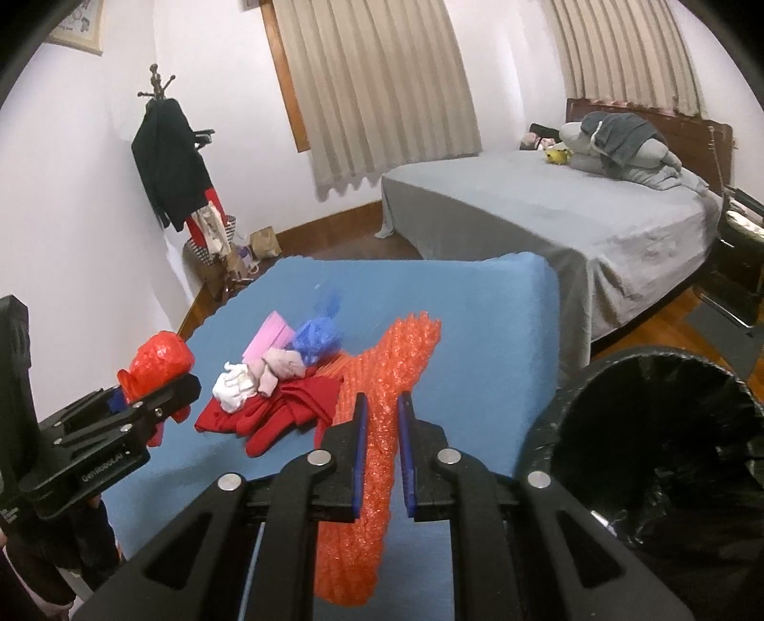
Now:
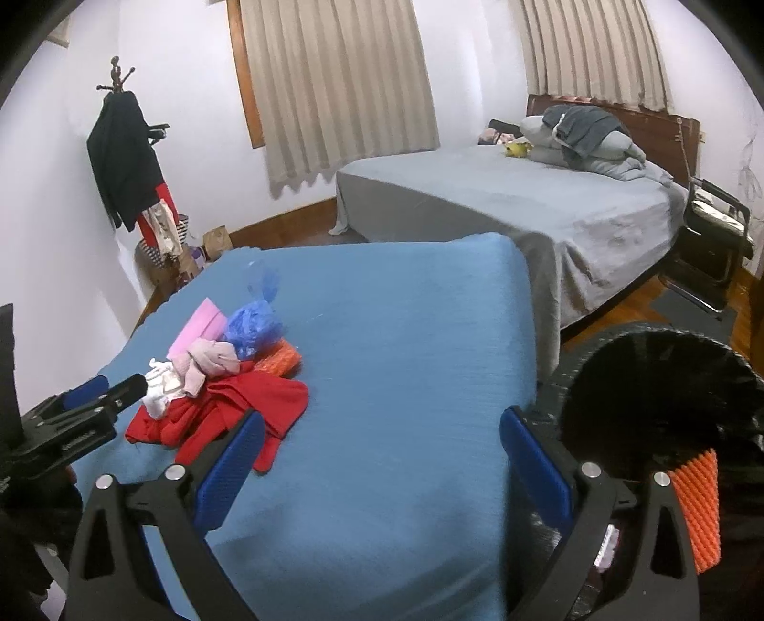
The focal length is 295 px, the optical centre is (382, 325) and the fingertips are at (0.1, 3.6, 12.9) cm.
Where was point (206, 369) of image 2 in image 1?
[279, 374]
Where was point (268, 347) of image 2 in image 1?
[329, 356]
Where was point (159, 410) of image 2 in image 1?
[234, 405]
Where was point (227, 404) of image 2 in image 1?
[296, 403]
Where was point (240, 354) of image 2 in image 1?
[305, 361]
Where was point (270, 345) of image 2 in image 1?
[331, 354]
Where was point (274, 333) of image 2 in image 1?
[335, 345]
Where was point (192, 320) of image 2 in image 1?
[262, 330]
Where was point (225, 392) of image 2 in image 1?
[295, 393]
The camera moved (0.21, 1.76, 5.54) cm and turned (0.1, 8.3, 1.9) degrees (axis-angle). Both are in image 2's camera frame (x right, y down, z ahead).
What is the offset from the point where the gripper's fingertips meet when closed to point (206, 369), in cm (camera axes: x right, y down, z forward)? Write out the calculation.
In image 1: (279, 374)
Lens distortion: too large to triangulate
Depth ≈ 20.7 cm
Right of the camera ≈ -14.4 cm
Down from the camera ≈ 3.6 cm
Offset = (right, down, depth) - fingertips = (-14.4, 3.6, 20.7) - (0.1, 3.6, 12.9) = (-14.5, 0.0, 7.8) cm
Between the fingers? no
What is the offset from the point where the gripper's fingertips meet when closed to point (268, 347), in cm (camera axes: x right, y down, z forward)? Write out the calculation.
In image 1: (329, 356)
Lens distortion: too large to triangulate
Depth ≈ 26.3 cm
Right of the camera ≈ -10.8 cm
Down from the camera ≈ 2.1 cm
Offset = (right, down, depth) - fingertips = (-10.8, 2.1, 26.3) - (0.1, 3.6, 12.9) = (-10.9, -1.5, 13.4) cm
Between the fingers? no
